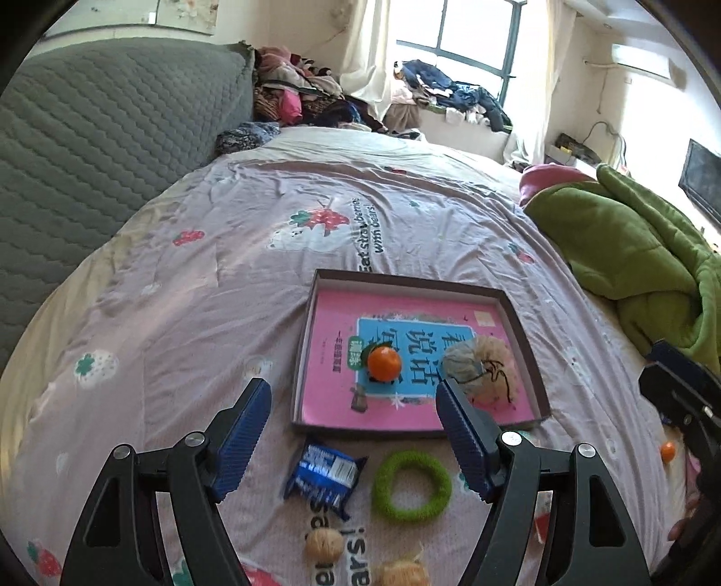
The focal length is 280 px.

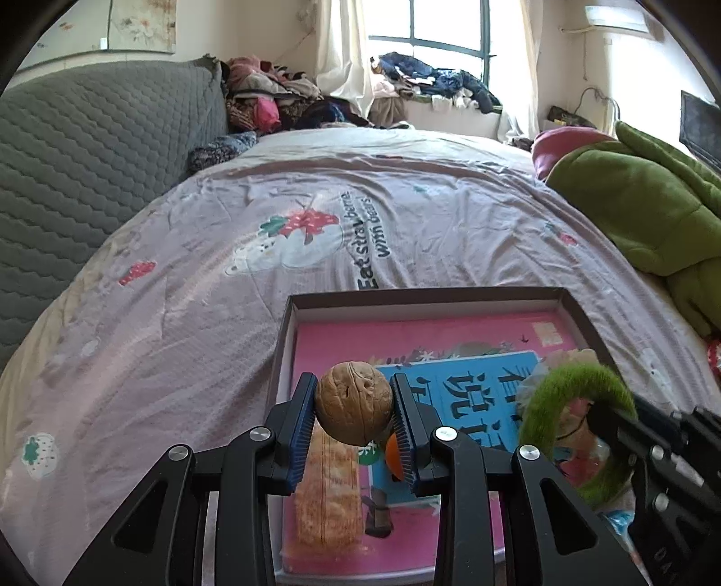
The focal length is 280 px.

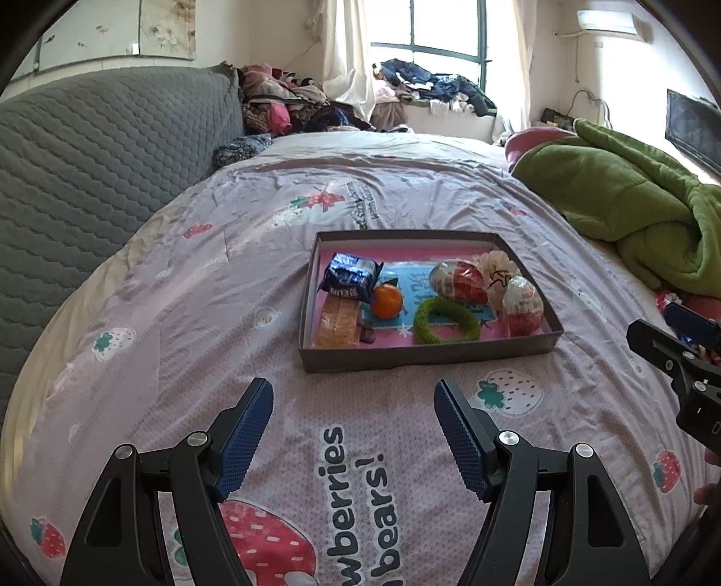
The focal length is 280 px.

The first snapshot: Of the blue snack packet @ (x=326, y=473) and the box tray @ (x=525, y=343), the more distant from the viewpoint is the box tray.
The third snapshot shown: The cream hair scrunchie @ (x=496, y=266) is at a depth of 32.2 cm.
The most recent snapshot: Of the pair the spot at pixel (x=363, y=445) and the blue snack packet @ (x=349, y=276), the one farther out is the blue snack packet @ (x=349, y=276).
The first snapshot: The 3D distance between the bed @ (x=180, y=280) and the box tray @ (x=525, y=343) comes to 52.7 cm.
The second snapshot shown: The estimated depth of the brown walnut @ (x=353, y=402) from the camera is 9.7 cm.
